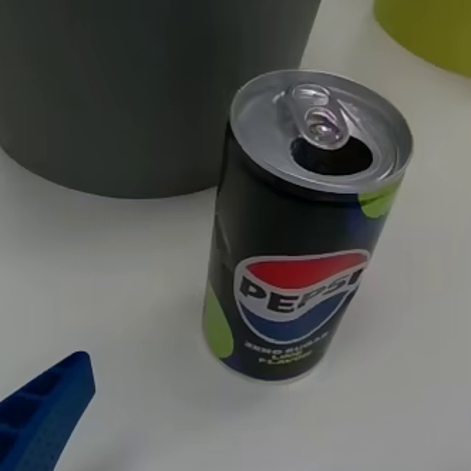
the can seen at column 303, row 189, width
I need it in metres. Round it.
Roughly 0.05 metres.

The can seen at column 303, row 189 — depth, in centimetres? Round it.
Roughly 14 centimetres from the viewpoint.

